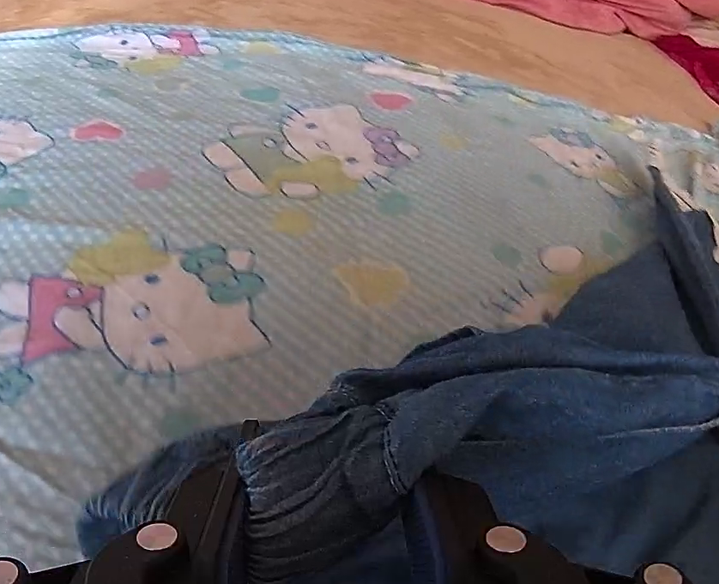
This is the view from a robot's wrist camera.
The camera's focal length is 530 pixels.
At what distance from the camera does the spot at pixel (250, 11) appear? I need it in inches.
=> 17.9
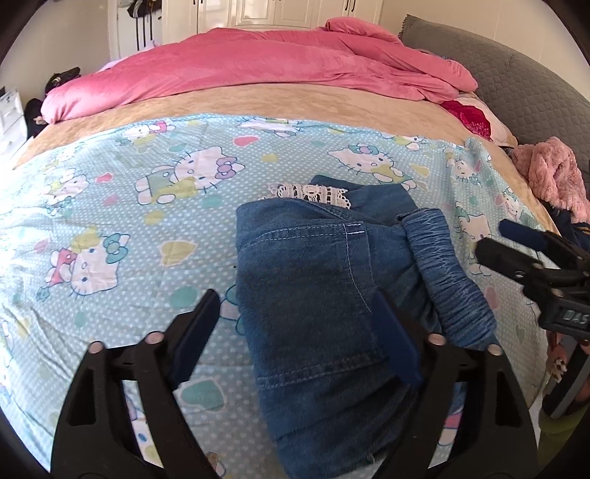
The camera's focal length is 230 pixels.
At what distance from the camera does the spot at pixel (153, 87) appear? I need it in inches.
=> 16.4
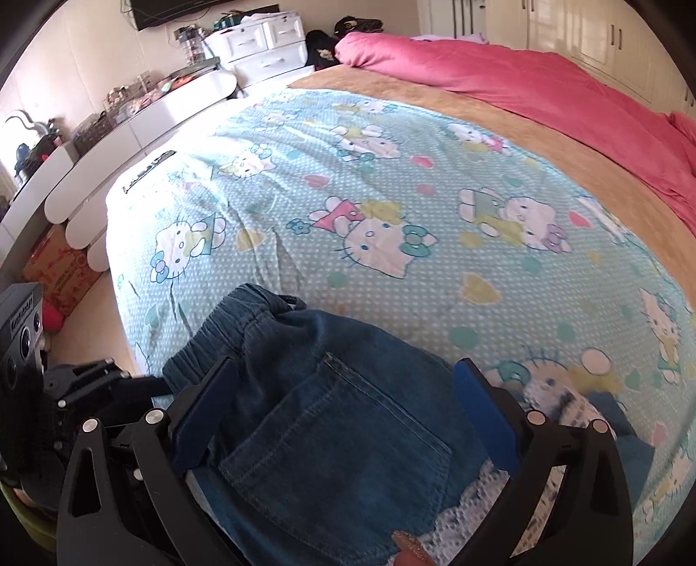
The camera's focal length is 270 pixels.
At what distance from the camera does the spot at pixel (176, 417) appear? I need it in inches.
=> 2.6
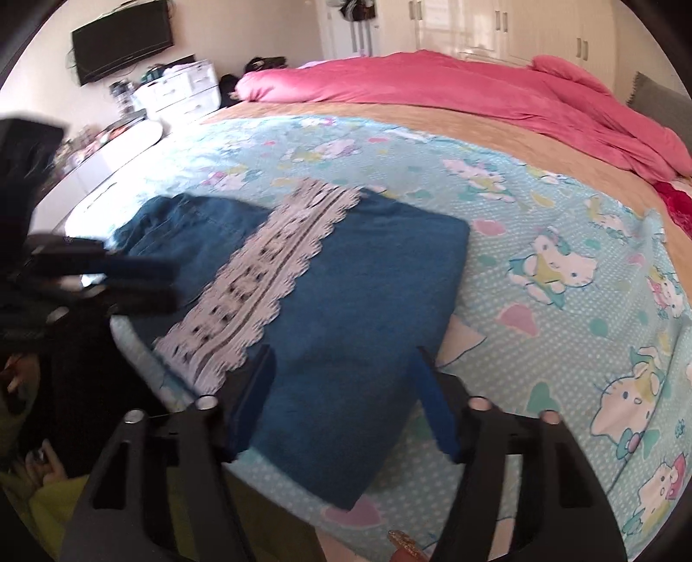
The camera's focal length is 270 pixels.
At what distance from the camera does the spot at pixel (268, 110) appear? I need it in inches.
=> 27.0
